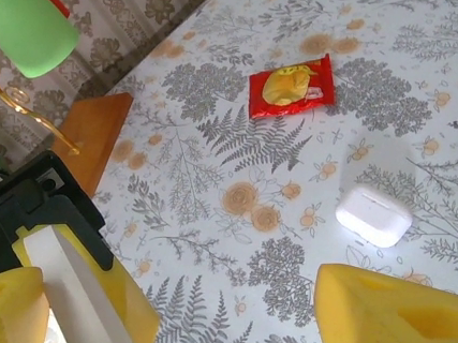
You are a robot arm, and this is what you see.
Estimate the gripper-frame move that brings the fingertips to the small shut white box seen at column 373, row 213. right 6.6 inches / down 5.8 inches / forward 8.7 inches
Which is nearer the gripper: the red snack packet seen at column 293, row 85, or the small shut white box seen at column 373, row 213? small shut white box
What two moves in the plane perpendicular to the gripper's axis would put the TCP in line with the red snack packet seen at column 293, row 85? right 5.5 inches / down 3.7 inches
